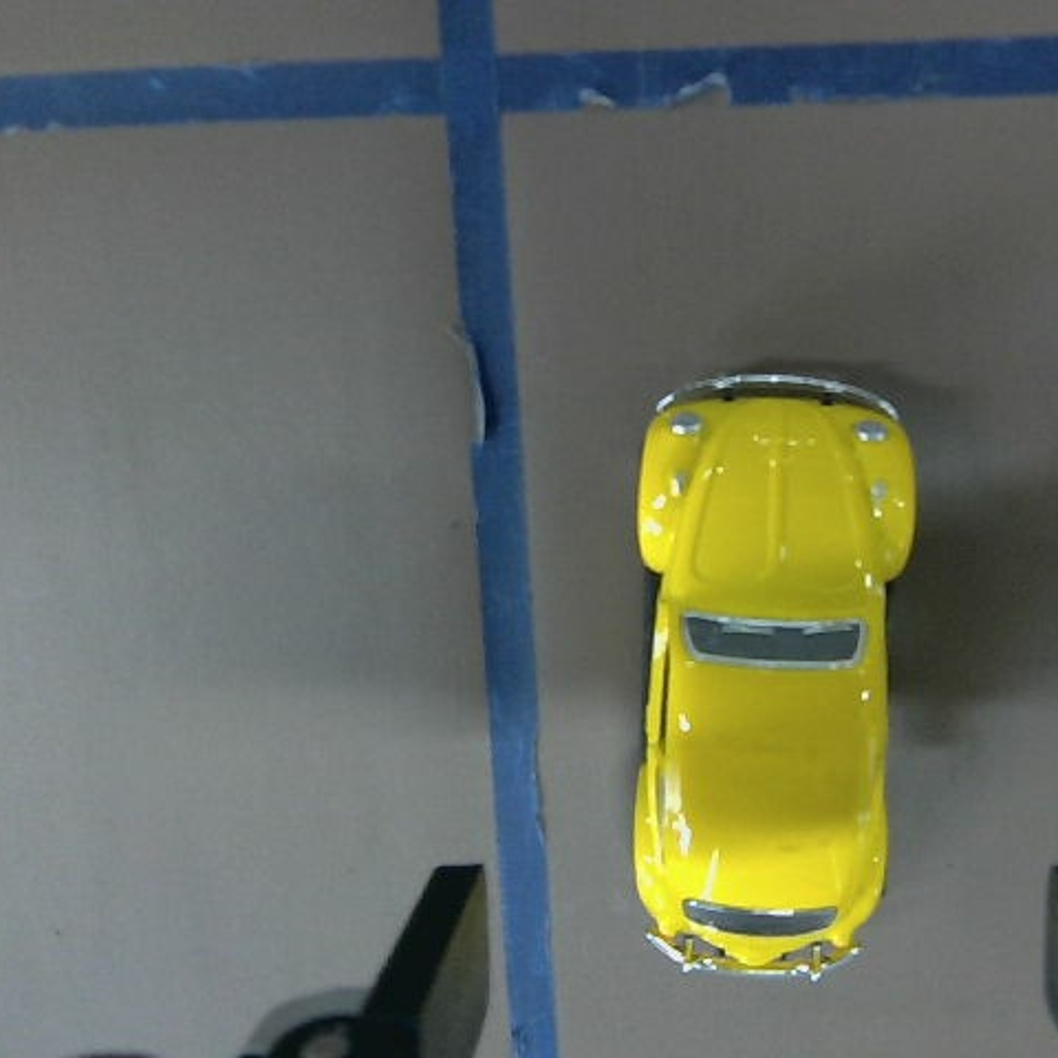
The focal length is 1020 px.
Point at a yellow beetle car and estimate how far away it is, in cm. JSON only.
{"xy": [776, 486], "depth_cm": 16.8}
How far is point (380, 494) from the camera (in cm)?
19.8
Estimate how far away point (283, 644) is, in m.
0.20
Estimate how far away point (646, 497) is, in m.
0.17
